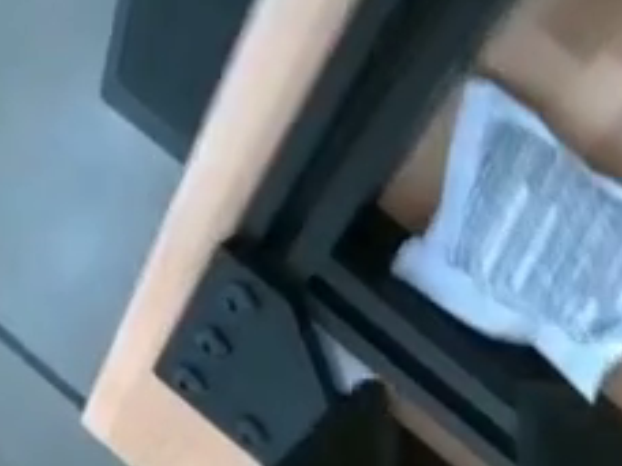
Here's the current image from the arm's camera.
I need the depth offset of point (64, 262) relative to the white packet @ (574, 254), please.
Options: 176.4 centimetres | 16.9 centimetres | 80.7 centimetres | 36.9 centimetres
176.4 centimetres
Between point (28, 421) and point (219, 442), what's closest to the camera?
Options: point (219, 442) | point (28, 421)
point (219, 442)
For this image, determine the depth of point (85, 189).
Options: 81.2 centimetres | 172.6 centimetres | 118.4 centimetres | 55.7 centimetres
172.6 centimetres
Can you tell if point (574, 203) is closer to the camera than point (375, 445)?
Options: Yes | No
No
Point (219, 442) is how far from the white packet @ (574, 254)?
Options: 2.3 centimetres | 4.3 centimetres | 15.5 centimetres | 8.2 centimetres
15.5 centimetres
Camera distance of point (102, 170)?
Options: 165.9 centimetres | 355.5 centimetres
165.9 centimetres
